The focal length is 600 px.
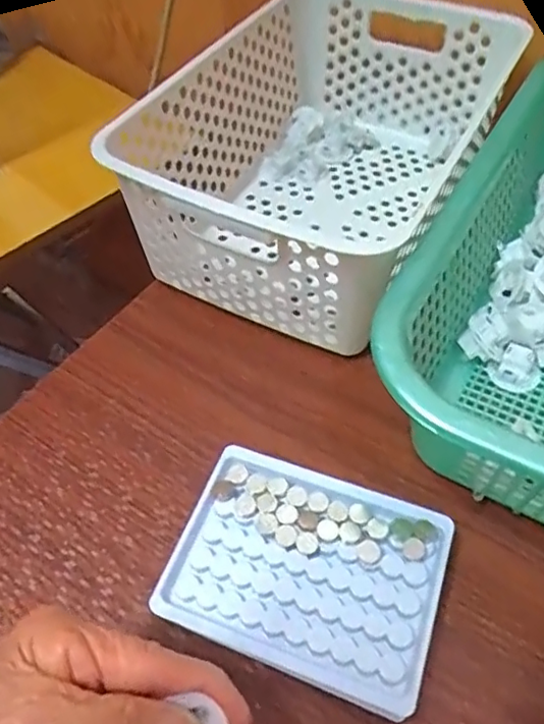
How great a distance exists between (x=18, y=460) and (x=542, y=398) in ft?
1.084

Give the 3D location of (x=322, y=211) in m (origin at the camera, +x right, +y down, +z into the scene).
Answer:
(0.043, -0.128, 0.511)

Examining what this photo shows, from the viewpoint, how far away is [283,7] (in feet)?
1.685

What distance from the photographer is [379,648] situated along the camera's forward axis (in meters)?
0.279

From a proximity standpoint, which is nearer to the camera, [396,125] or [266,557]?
[266,557]

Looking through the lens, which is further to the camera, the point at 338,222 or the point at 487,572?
the point at 338,222

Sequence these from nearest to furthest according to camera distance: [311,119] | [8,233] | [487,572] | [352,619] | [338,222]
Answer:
1. [352,619]
2. [487,572]
3. [338,222]
4. [311,119]
5. [8,233]

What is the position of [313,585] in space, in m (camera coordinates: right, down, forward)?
(0.021, 0.112, 0.298)

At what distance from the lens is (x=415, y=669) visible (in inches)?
10.70

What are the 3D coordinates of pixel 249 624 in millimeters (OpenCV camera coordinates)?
(-11, 127, 288)

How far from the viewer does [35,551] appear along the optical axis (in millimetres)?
336

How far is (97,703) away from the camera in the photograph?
21.3cm

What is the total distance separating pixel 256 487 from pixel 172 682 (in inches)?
4.48

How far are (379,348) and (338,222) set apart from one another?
237 mm

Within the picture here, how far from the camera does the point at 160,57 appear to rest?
0.642 meters

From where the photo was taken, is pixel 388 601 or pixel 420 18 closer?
pixel 388 601

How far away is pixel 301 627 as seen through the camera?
0.285 m

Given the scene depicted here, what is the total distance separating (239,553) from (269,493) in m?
0.034

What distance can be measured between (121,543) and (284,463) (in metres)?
0.102

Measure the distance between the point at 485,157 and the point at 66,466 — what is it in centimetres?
32.7

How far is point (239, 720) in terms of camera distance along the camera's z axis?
22.8cm

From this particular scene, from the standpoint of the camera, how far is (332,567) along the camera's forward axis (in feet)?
0.991

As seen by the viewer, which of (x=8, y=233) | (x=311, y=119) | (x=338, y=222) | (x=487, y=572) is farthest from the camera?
(x=8, y=233)
